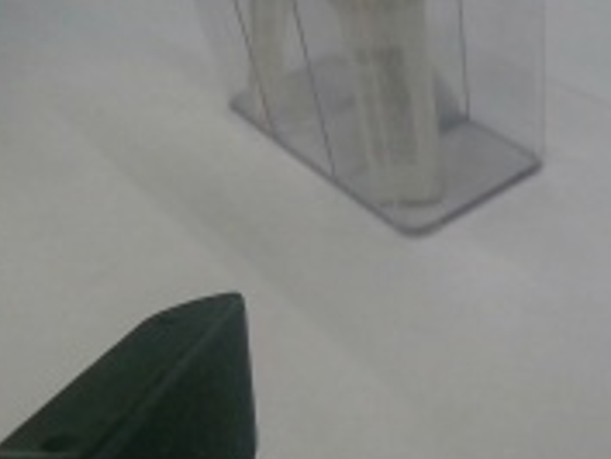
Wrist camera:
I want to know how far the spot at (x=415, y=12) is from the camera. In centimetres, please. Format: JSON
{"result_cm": 19.1}
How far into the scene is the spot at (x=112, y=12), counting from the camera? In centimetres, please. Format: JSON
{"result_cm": 41.9}
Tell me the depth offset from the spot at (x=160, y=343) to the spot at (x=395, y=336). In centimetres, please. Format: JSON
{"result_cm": 11.6}
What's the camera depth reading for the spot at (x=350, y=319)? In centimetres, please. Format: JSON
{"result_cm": 20.8}
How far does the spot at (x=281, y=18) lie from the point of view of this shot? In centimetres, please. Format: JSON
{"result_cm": 22.9}
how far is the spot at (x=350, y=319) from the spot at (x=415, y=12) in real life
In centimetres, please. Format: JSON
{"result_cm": 8.3}
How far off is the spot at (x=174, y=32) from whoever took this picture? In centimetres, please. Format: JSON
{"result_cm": 38.6}
